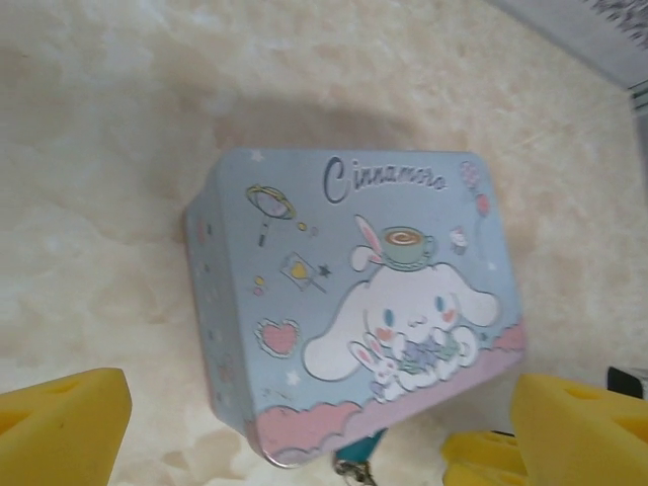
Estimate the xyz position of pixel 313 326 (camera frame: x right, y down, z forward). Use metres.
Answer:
(-0.002, 0.033, 0.166)

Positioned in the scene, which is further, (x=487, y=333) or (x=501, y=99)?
(x=501, y=99)

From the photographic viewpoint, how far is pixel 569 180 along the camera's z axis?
0.446m

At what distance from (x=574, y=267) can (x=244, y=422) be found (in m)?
0.400

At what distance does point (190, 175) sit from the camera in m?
0.229

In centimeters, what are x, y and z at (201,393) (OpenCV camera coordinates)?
(-6.1, 7.8, 21.1)

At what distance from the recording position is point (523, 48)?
0.451m

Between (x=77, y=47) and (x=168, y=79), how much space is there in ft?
0.155

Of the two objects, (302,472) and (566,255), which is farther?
(566,255)

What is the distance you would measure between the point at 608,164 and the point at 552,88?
0.425 ft

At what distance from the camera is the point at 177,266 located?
0.217 m

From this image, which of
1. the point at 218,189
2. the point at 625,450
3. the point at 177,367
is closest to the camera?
the point at 625,450

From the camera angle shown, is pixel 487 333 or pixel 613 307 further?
pixel 613 307

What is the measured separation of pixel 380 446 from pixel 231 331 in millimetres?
156

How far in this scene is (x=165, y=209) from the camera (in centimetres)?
21.9

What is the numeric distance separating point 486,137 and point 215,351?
1.067 ft

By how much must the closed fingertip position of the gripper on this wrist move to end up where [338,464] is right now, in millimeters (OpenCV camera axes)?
(12, 96, 143)

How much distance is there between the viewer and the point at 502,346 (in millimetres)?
224

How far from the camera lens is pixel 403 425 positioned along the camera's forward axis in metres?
0.271

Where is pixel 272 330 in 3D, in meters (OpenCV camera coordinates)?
(-0.017, 0.033, 0.157)

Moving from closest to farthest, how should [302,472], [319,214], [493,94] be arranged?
1. [319,214]
2. [302,472]
3. [493,94]

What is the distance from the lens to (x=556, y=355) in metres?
0.374

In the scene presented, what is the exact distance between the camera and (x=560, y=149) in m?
0.449

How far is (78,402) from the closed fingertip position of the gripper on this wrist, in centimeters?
5.0

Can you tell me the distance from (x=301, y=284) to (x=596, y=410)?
0.112 m

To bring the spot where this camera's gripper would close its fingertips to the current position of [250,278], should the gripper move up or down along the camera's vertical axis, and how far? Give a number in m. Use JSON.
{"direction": "up", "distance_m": 0.022}

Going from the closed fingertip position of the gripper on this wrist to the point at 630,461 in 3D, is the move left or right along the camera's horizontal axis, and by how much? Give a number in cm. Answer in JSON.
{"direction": "right", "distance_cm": 4.7}
